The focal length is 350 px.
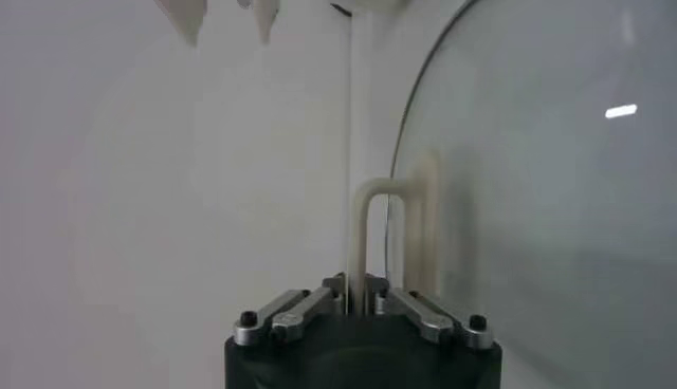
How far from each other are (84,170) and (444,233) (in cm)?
54.5

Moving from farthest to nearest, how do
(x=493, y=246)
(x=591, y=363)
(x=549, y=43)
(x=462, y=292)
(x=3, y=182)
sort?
(x=3, y=182)
(x=462, y=292)
(x=493, y=246)
(x=549, y=43)
(x=591, y=363)

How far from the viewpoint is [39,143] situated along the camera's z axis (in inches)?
20.45

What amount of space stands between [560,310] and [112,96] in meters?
0.627

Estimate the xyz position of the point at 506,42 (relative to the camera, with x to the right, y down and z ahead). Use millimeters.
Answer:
(86, -79, 179)

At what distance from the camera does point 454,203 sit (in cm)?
25.2

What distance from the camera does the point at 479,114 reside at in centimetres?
20.1

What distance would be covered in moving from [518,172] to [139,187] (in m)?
0.545

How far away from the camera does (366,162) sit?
18.00 inches

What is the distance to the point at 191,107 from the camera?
55.2 centimetres

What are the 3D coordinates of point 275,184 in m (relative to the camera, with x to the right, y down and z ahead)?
(-0.106, -0.019, 0.569)

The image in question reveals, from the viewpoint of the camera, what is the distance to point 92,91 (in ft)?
1.744

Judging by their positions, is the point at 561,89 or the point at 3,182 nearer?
the point at 561,89

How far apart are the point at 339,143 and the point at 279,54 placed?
0.176 meters

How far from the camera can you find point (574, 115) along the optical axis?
0.450ft

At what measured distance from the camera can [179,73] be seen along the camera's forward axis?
0.550 m

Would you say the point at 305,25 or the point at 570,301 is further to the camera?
the point at 305,25

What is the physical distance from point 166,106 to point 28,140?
20.5 cm

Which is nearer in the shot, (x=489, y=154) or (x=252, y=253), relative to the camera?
(x=489, y=154)

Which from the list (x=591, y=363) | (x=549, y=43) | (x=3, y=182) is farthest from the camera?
(x=3, y=182)

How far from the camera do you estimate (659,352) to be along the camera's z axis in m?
0.106

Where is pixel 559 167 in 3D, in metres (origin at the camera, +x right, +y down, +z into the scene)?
(0.091, -0.012, 0.144)

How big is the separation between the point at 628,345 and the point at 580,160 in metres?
0.067
